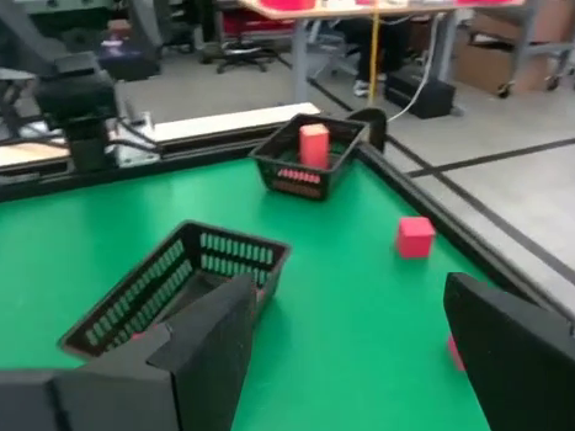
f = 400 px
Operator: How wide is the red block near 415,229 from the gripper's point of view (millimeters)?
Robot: Roughly 34 millimeters.
